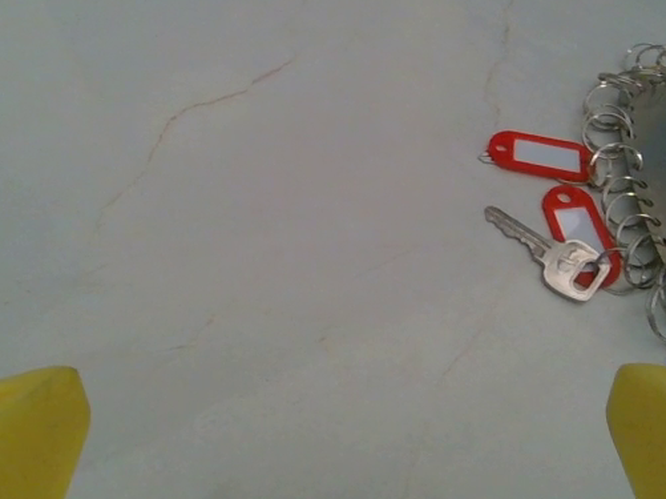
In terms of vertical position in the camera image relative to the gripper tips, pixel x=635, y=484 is further down.
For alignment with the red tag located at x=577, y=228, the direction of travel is right.
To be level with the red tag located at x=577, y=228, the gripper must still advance 125 millimetres.
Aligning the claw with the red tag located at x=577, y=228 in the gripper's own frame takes 99 millimetres right and 36 millimetres down.
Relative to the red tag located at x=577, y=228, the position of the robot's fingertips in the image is lower.
